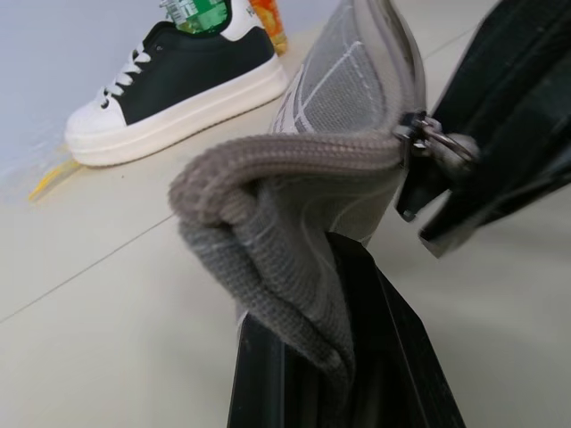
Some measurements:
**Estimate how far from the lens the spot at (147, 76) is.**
14.1 inches

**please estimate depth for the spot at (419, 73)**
3.2 inches

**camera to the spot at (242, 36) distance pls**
14.4 inches

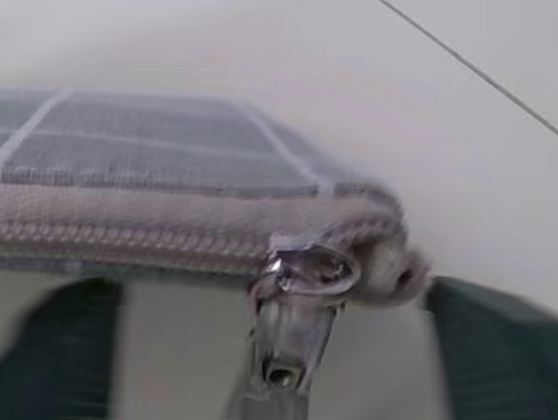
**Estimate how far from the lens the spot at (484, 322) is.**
3.4 inches

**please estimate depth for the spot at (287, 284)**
3.4 inches

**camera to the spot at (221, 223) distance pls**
3.3 inches

